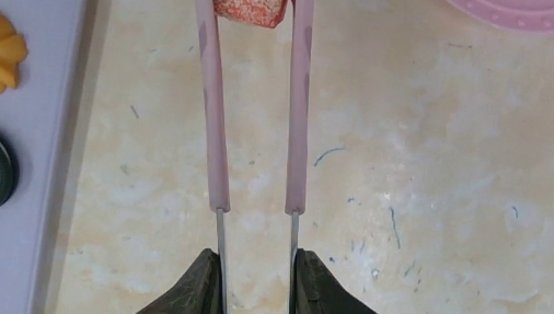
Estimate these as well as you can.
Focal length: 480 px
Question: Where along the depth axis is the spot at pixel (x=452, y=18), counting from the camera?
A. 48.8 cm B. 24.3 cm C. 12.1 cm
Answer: B

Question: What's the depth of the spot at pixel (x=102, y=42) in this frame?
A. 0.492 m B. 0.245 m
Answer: B

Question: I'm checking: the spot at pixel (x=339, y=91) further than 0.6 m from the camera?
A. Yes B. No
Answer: B

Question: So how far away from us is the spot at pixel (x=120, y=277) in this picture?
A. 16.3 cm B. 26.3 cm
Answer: B

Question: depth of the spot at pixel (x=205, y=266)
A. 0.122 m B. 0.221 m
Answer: A

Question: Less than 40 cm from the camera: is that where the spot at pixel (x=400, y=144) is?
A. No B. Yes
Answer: B

